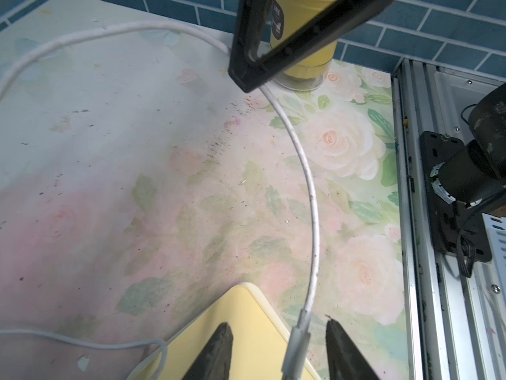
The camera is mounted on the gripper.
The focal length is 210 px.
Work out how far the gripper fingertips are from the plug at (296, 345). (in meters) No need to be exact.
0.01 m
